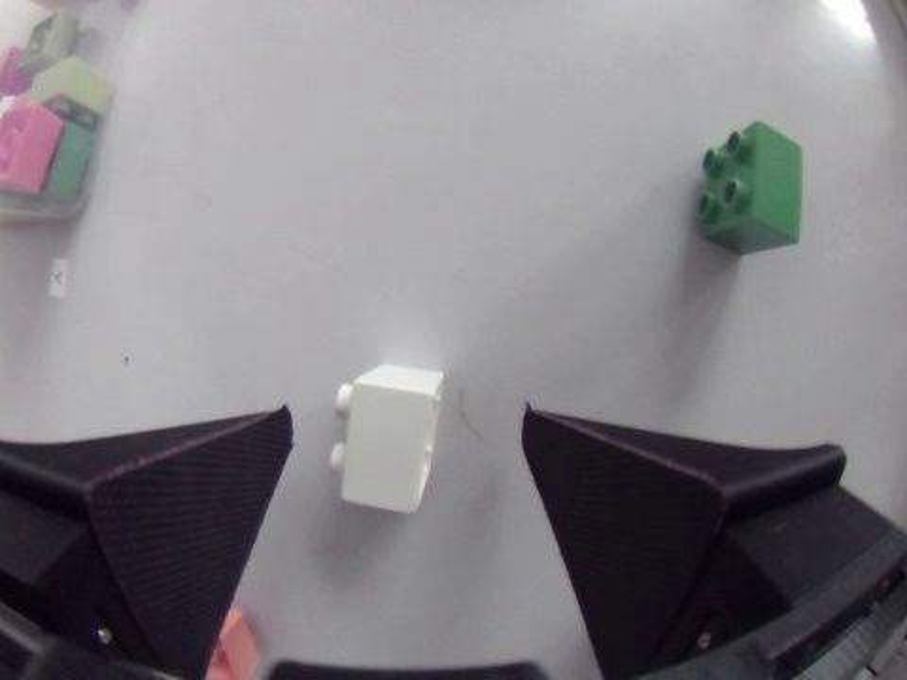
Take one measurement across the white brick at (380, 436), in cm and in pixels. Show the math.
True size: about 2.2 cm
Endpoints: (342, 431), (435, 444)
Size in the image = sqrt((435 - 342)^2 + (444 - 431)^2) = 94 px
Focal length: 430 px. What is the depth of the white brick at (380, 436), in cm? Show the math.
Distance = focal length * true size / size in the image = 430 * 2.2 / 94 = 10.1 cm
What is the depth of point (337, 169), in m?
0.130
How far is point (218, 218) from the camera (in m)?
0.137
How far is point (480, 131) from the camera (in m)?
0.124
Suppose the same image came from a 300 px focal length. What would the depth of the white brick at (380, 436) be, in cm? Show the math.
Distance = focal length * true size / size in the image = 300 * 2.2 / 94 = 7.0 cm
